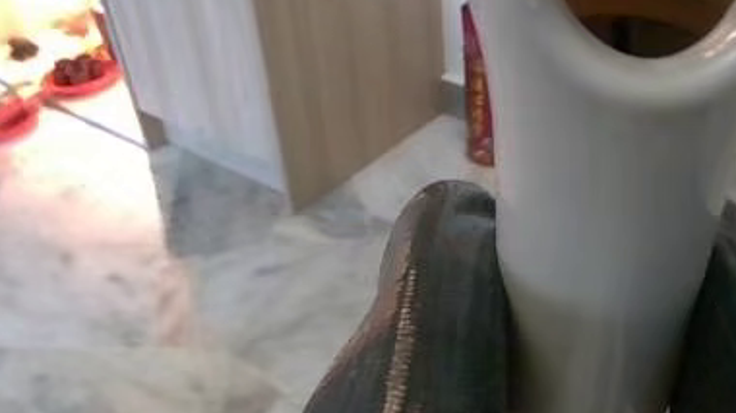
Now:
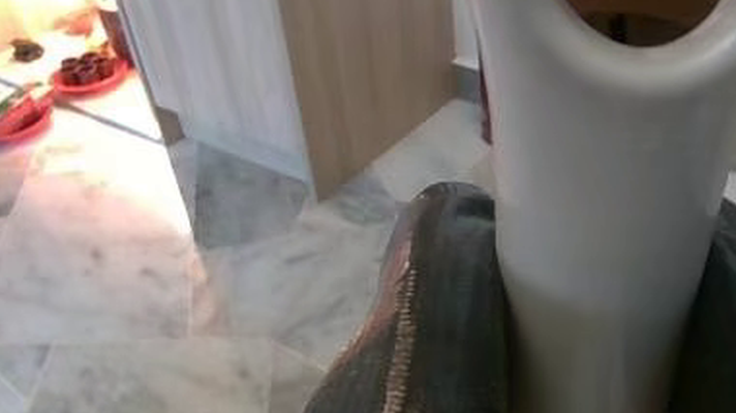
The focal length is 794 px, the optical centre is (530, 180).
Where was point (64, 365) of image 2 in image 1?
[20, 370]
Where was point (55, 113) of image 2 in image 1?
[42, 113]
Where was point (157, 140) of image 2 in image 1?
[141, 144]
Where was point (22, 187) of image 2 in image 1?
[1, 186]
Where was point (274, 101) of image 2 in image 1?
[251, 111]
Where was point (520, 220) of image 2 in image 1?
on the gripper
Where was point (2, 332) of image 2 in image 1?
out of view
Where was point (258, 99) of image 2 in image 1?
[236, 108]
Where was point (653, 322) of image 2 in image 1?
on the gripper
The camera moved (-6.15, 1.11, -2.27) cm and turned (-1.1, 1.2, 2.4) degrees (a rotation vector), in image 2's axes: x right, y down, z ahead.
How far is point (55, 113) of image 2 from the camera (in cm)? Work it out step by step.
In image 1: (42, 113)
Lens distortion: small
With the camera's turn undone = (42, 113) rotated by (1.1, -1.2, -2.4) degrees = (15, 118)
Shift in x = 15 - 55 = -40 px
Pixels from centre = 15 - 530 = -515 px
Depth = (focal length * move right - pixels from centre * move ahead) / shift = (794 * (-6.15) - (-515) * (-2.27)) / (-40) = (-4883.1 - 1169.05) / (-40) = -6052.15 / (-40) = 151.3 cm
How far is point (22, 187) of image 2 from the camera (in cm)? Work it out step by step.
In image 1: (1, 186)
Lens distortion: small
With the camera's turn undone = (1, 186) rotated by (1.1, -1.2, -2.4) degrees = (-23, 194)
Shift in x = -23 - 22 = -45 px
Pixels from centre = -23 - 530 = -553 px
Depth = (focal length * move right - pixels from centre * move ahead) / shift = (794 * (-6.15) - (-553) * (-2.27)) / (-45) = (-4883.1 - 1255.31) / (-45) = -6138.41 / (-45) = 136.4 cm
